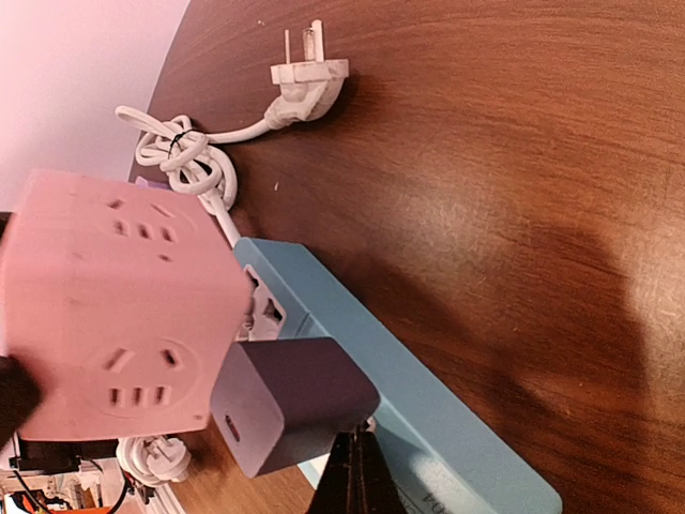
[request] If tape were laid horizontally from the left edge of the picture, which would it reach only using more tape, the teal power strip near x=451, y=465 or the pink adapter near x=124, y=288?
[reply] The teal power strip
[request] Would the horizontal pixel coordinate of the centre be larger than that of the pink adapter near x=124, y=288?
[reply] Yes
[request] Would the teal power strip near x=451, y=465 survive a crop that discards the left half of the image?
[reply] Yes
